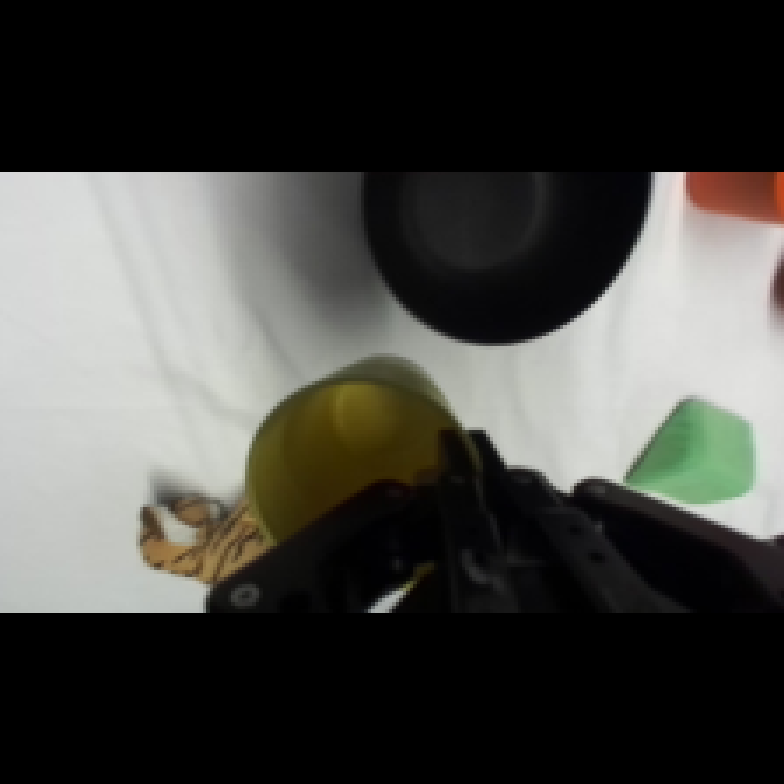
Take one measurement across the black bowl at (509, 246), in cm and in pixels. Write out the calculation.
Real size: about 15.6 cm
Edges: (376, 259), (624, 259)
Apparent size = 624 - 376 = 248 px
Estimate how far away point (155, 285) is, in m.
0.290
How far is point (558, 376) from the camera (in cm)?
35.8
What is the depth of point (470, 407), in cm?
35.8
